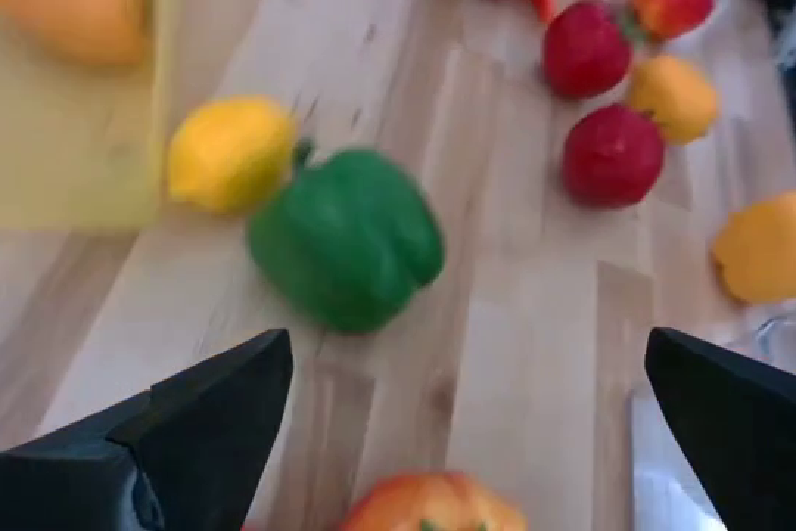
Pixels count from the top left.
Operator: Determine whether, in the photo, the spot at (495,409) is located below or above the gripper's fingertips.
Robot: below
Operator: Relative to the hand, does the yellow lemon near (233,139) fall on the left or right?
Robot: left
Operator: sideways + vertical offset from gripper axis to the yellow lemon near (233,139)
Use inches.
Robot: 3.9 left and 1.5 up
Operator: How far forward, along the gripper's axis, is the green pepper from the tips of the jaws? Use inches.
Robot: 3.5
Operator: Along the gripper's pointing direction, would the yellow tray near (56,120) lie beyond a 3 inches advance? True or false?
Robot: true
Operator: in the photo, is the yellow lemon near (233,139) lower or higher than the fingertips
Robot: higher
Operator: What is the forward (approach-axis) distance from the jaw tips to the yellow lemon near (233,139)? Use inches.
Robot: 5.1
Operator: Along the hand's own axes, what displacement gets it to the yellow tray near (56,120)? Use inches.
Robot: 7.8 left, 1.8 up and 6.0 forward
